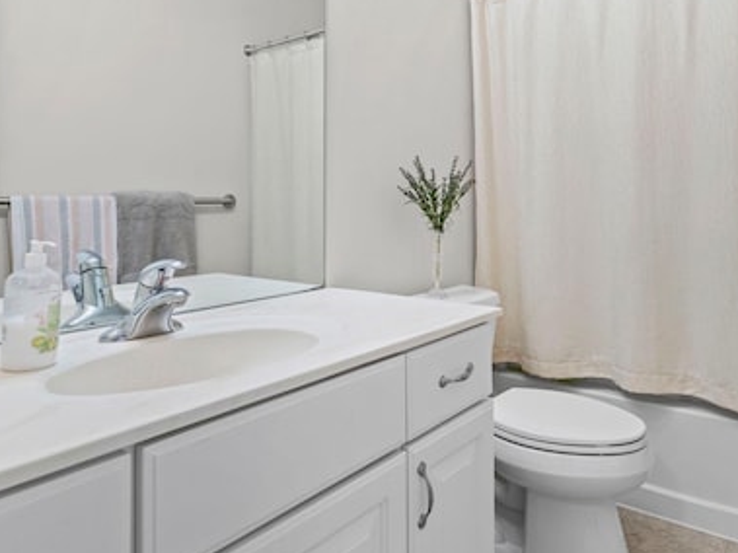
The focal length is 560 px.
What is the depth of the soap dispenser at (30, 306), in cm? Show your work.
Edges: (36, 241), (27, 371)
True size ≈ 18.5 cm
Size in the image = √((36 - 27)² + (371 - 241)²) = 130 px
Distance = focal length × true size / size in the image = 560 × 18.5 / 130 = 79.7 cm
